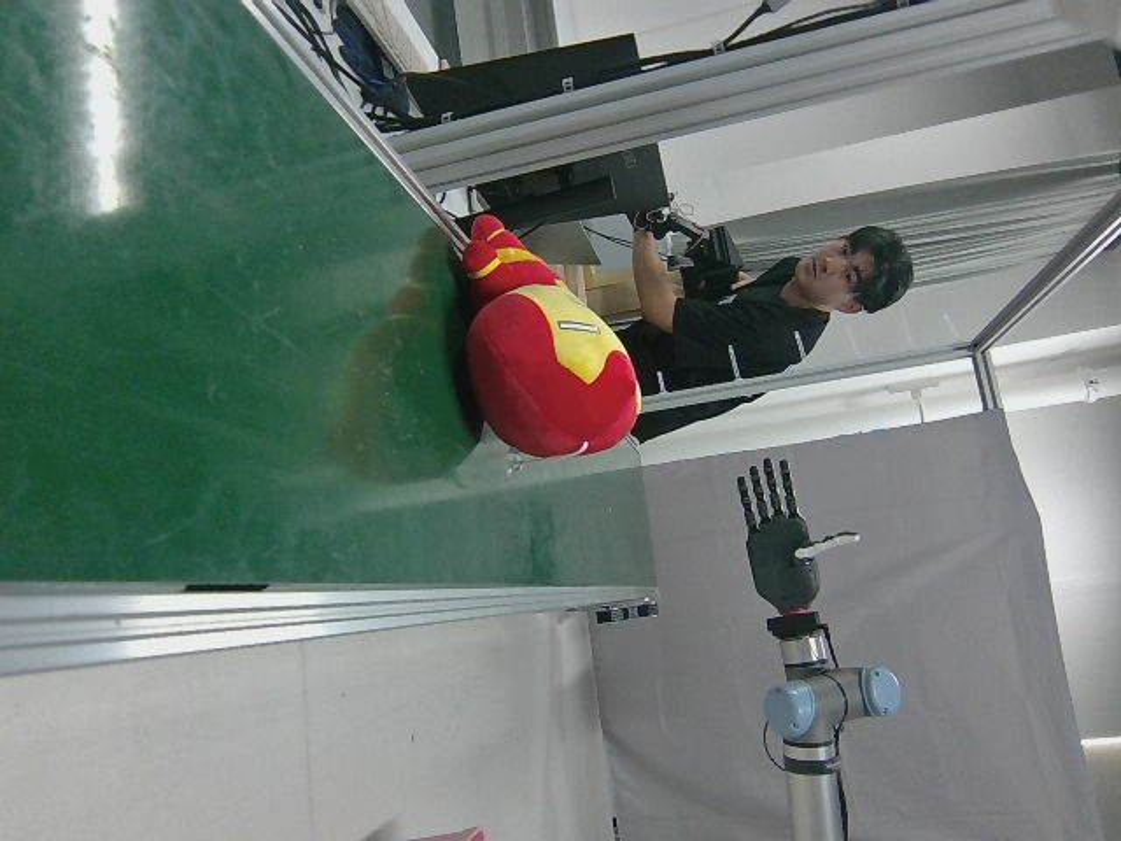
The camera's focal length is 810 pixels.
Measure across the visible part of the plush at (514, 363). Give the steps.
Actual size ≈ 10.5 cm
Opposite edges: (479, 399), (578, 300)
Size in the image = √((578 - 479)² + (399 - 300)²) = 140 px
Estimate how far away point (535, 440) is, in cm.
56.6
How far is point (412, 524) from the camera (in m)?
0.432
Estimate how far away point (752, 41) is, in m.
0.662
